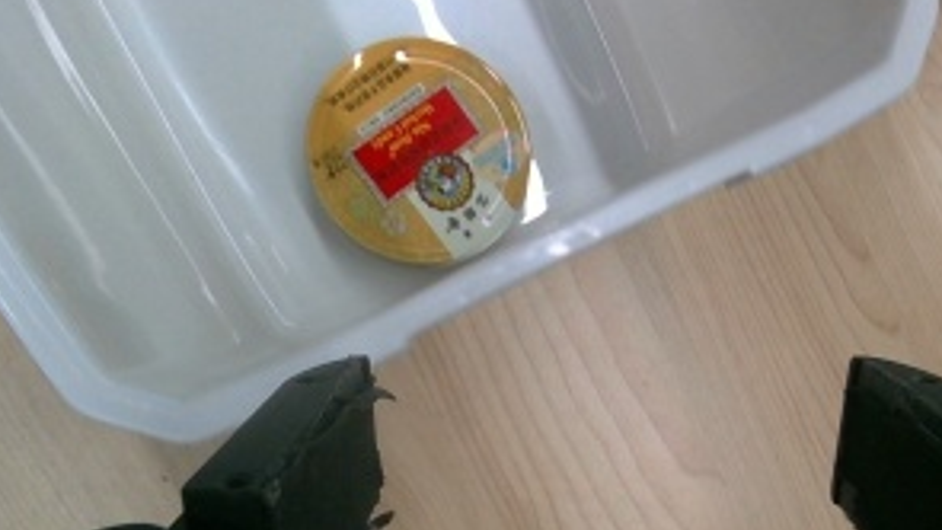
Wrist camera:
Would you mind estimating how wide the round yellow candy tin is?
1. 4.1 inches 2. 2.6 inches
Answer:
2
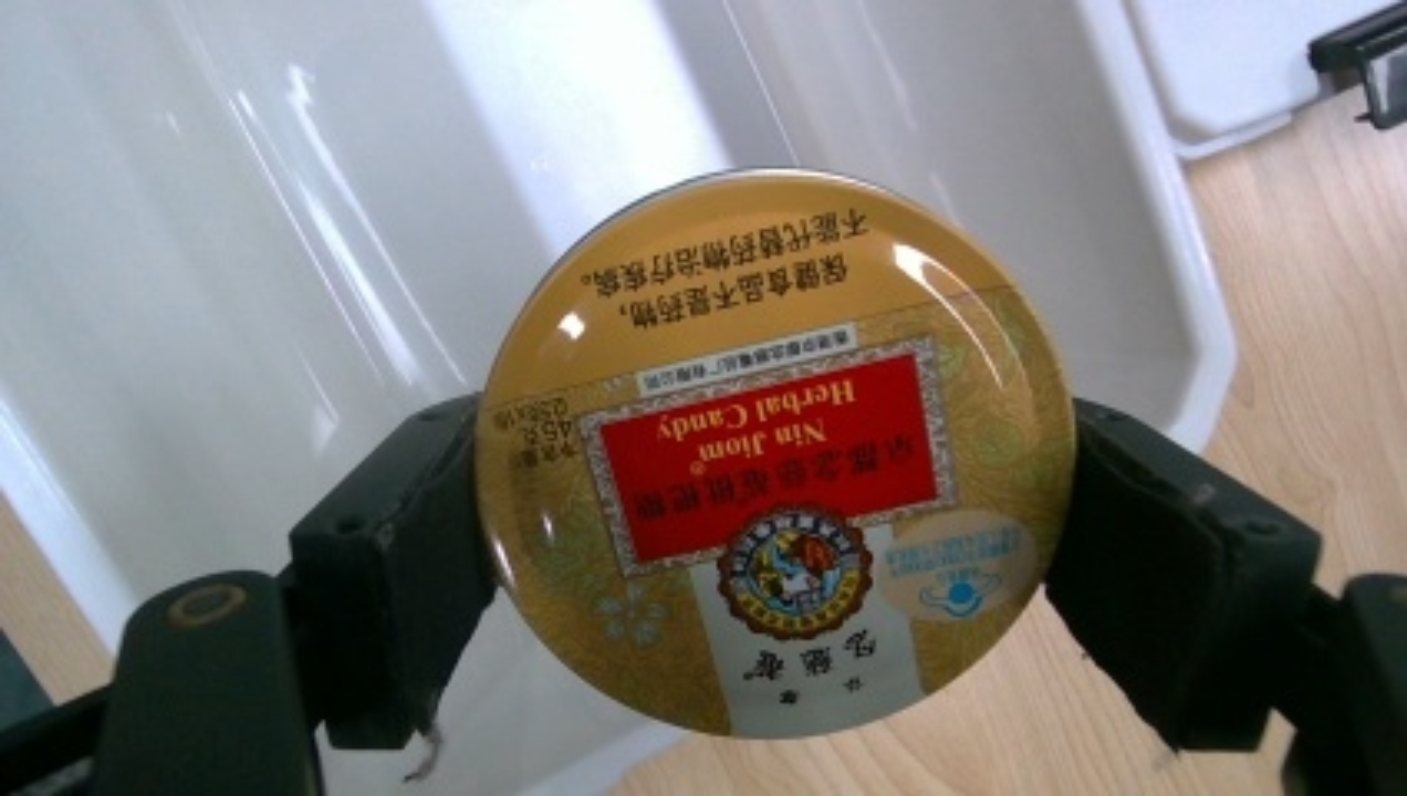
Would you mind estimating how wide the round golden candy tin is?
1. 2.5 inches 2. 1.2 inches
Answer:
1
